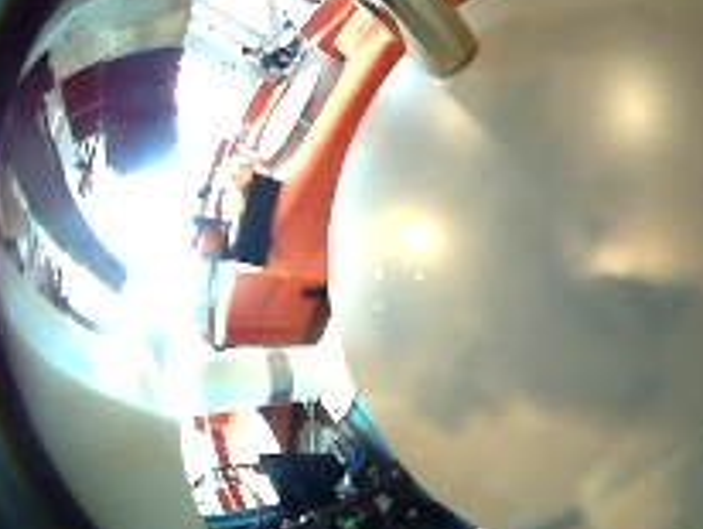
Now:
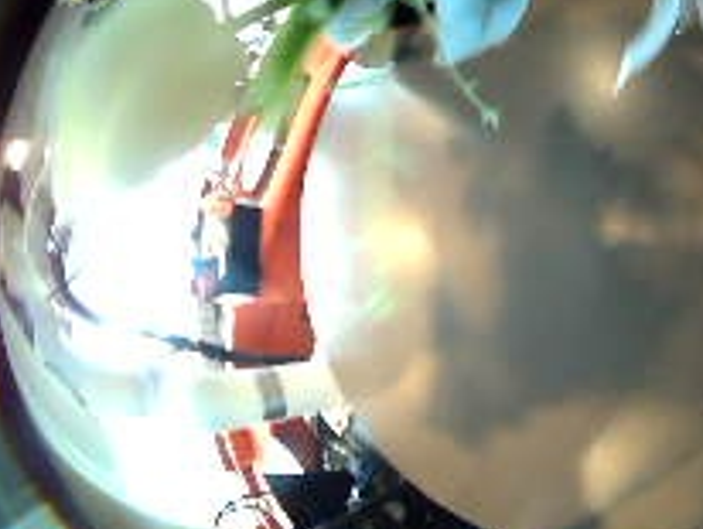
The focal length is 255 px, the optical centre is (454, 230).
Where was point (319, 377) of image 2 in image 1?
[327, 363]
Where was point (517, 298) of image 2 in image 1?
[552, 325]
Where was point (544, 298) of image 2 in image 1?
[577, 329]
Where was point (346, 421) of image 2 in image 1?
[347, 408]
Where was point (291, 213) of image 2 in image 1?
[316, 194]
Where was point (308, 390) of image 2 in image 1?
[313, 376]
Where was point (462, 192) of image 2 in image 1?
[513, 218]
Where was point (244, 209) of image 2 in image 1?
[262, 179]
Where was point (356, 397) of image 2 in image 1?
[369, 390]
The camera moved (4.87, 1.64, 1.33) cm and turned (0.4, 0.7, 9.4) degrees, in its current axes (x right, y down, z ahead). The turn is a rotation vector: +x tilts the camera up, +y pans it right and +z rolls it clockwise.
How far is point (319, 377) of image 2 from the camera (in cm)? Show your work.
In image 1: (327, 363)
Lens distortion: too large to triangulate
Depth ≈ 38.5 cm
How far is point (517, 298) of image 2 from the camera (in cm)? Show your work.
In image 1: (552, 325)
Lens distortion: too large to triangulate
Depth ≈ 20.6 cm
